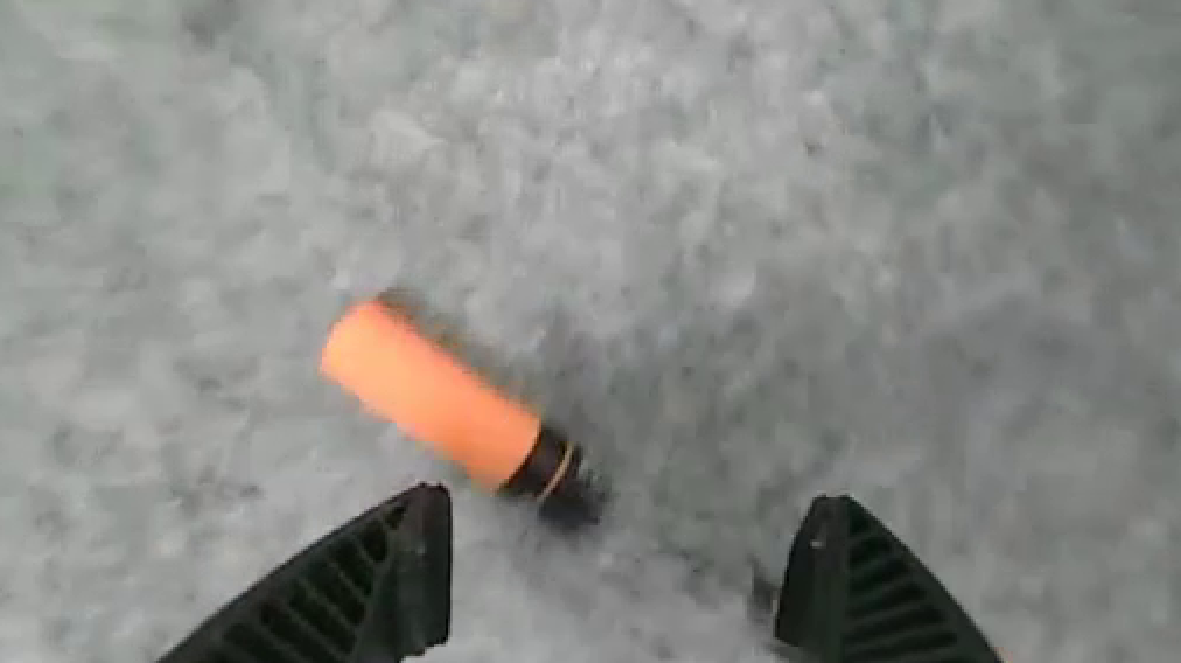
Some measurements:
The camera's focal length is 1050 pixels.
[request] How long is it, the orange stick? I need it in inches. Format: JSON
[reply] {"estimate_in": 1.7}
[request] Can you estimate how wide the orange stick actually is? I need it in inches. Format: JSON
[reply] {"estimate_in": 0.4}
[request] I'd like the distance from the camera to the orange stick. I need it in inches. Format: JSON
[reply] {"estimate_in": 4.9}
